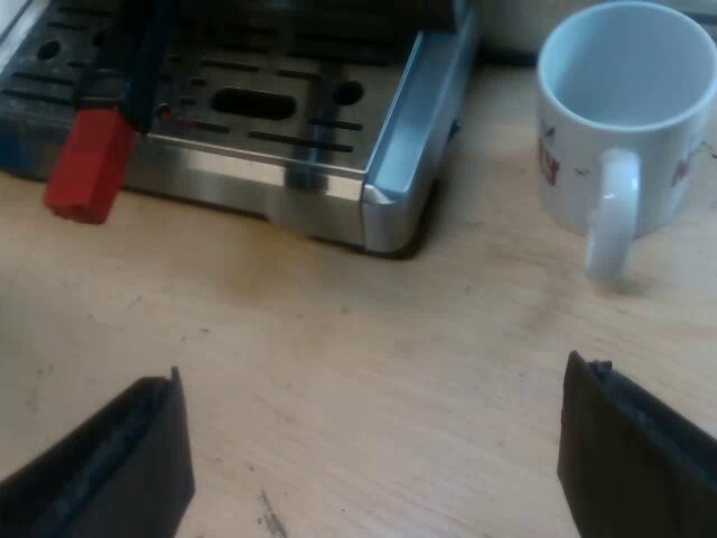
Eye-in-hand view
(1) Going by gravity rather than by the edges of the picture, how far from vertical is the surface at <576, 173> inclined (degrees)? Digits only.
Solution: 0
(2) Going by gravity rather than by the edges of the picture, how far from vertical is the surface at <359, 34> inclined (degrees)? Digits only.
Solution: 85
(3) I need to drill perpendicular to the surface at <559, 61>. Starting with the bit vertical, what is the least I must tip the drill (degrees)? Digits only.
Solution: 74
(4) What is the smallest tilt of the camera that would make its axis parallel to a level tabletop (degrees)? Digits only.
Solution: 59
